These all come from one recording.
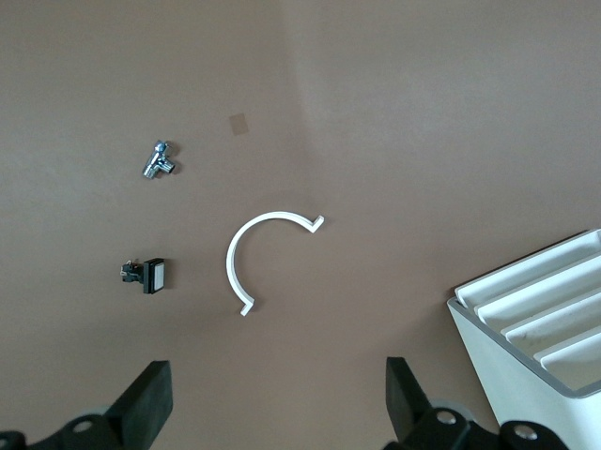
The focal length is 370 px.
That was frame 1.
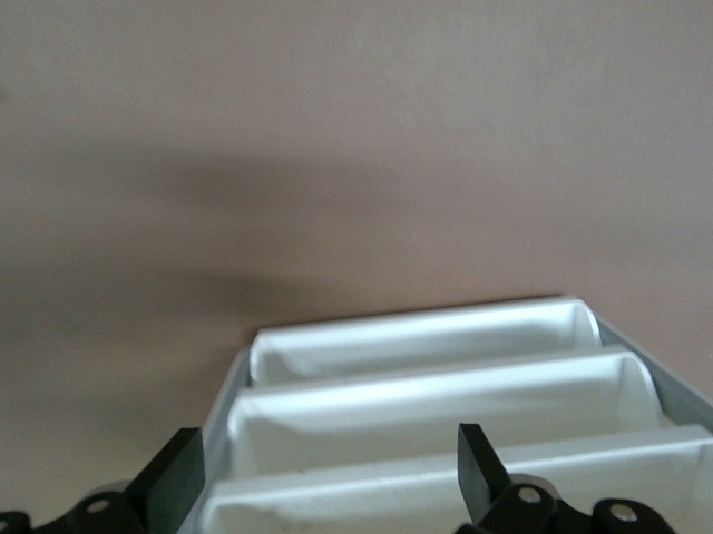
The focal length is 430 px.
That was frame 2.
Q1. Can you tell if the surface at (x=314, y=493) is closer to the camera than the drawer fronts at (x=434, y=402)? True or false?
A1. true

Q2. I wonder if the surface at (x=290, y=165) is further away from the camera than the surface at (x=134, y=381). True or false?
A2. false

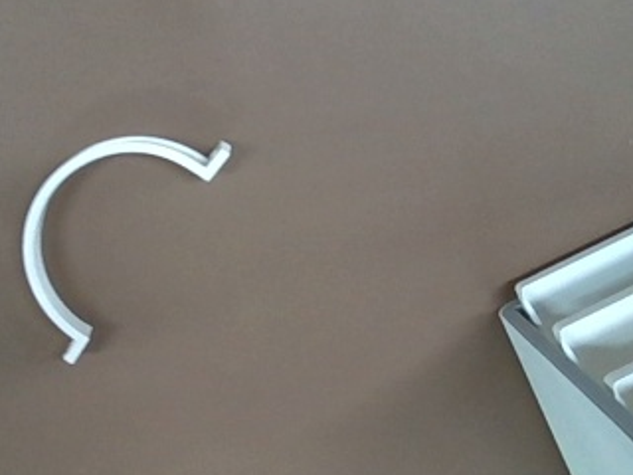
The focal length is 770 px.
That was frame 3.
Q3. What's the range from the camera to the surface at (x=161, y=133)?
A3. Measured from the camera, the surface at (x=161, y=133) is 21.3 in away.

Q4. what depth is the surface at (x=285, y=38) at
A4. The camera is separated from the surface at (x=285, y=38) by 21.1 in.

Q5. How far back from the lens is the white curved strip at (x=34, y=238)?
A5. The z-distance from the camera to the white curved strip at (x=34, y=238) is 21.1 in.

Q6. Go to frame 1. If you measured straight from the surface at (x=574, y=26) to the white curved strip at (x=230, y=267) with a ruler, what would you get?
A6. The 3D distance between the surface at (x=574, y=26) and the white curved strip at (x=230, y=267) comes to 25.1 in.

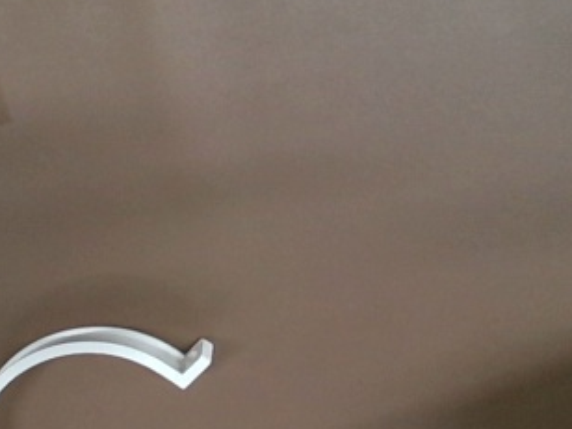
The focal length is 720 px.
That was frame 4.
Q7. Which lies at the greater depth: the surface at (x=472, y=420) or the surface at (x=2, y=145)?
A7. Between the surface at (x=472, y=420) and the surface at (x=2, y=145), the greater distance from the camera belongs to the surface at (x=472, y=420).

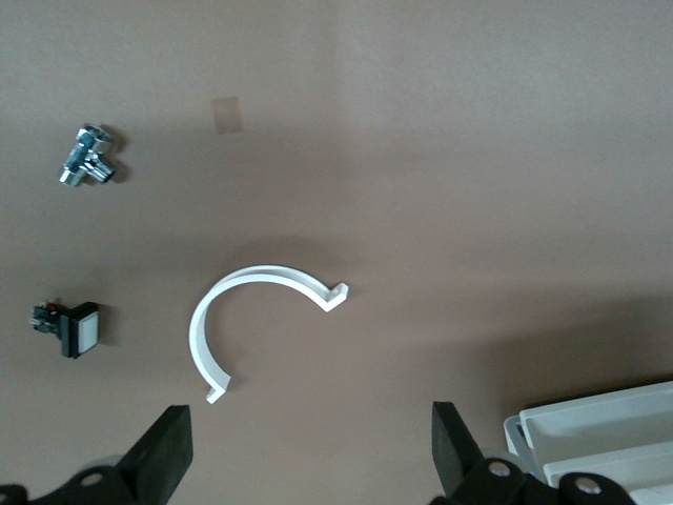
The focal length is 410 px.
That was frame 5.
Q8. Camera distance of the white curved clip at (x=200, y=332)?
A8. The camera depth at the white curved clip at (x=200, y=332) is 16.8 in.

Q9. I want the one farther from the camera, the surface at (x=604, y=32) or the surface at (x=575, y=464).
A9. Comparing the surface at (x=575, y=464) and the surface at (x=604, y=32), the more distant object is the surface at (x=575, y=464).

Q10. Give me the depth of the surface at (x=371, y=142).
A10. The distance between the lens and the surface at (x=371, y=142) is 14.2 in.

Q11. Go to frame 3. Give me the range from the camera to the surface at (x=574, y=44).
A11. The distance from the camera to the surface at (x=574, y=44) is 22.5 in.

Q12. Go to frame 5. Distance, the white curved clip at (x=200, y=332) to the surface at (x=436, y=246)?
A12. The segment joining the white curved clip at (x=200, y=332) and the surface at (x=436, y=246) has a length of 10.2 in.

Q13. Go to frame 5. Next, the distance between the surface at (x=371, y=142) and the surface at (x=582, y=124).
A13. The estimated distance from the surface at (x=582, y=124) to the surface at (x=371, y=142) is 7.2 in.

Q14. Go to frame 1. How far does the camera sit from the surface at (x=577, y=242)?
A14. The distance from the camera to the surface at (x=577, y=242) is 22.6 in.

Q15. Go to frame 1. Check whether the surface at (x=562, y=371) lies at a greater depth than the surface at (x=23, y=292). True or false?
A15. false

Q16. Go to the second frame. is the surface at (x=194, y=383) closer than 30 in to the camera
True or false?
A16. true

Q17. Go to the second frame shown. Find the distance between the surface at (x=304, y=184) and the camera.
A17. The surface at (x=304, y=184) is at a depth of 12.1 in.

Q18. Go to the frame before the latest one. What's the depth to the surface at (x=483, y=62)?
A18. The surface at (x=483, y=62) has a depth from the camera of 16.6 in.

